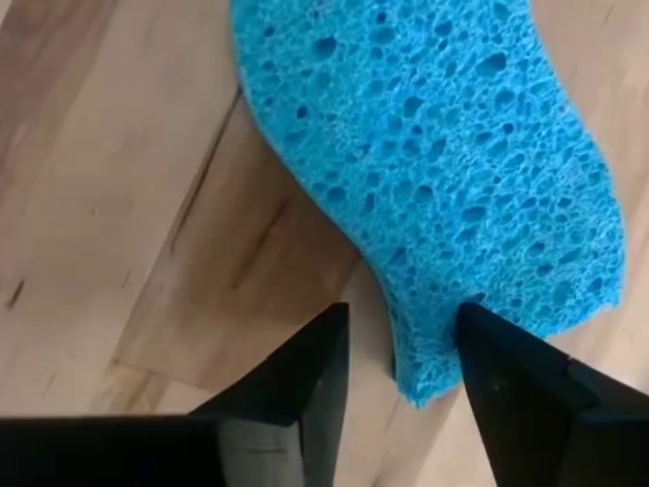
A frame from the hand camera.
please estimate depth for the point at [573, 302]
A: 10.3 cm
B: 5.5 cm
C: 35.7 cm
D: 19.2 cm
A: 10.3 cm
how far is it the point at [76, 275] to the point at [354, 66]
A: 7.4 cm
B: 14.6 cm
A: 7.4 cm
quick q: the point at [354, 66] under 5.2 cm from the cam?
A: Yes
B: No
B: No
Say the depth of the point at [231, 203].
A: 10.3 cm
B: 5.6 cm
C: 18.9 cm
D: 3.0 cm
A: 10.3 cm
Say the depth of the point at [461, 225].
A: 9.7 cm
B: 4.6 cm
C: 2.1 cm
A: 9.7 cm
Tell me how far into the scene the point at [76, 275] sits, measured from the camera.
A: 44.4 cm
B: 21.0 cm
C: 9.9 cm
C: 9.9 cm
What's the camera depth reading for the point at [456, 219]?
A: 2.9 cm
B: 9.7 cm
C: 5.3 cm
B: 9.7 cm
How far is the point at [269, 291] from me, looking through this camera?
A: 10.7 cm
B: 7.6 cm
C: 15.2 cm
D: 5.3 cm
A: 10.7 cm
